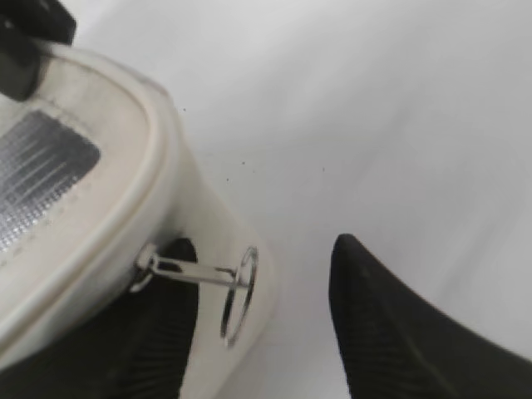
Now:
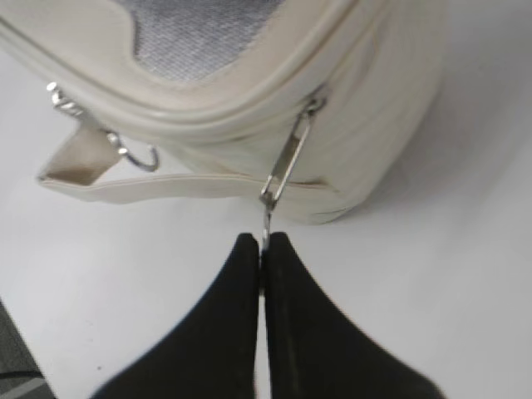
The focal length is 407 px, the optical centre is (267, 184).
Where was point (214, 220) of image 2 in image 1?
out of view
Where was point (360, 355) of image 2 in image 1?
on the gripper
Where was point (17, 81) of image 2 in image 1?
out of view
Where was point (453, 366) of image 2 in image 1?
out of view
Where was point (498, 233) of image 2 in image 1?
out of view
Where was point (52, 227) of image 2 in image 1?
out of view
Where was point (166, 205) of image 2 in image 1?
out of view
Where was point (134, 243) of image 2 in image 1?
out of view
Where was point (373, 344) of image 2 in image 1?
on the gripper
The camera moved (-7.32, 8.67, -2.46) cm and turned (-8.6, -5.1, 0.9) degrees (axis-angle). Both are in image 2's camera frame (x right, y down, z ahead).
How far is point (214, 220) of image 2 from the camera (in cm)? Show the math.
Same point in image 1: out of view, so can't triangulate
Depth by eye ≈ 26.8 cm
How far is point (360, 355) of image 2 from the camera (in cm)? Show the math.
Same point in image 1: it moves with the camera, so can't triangulate
Depth by eye ≈ 6.5 cm
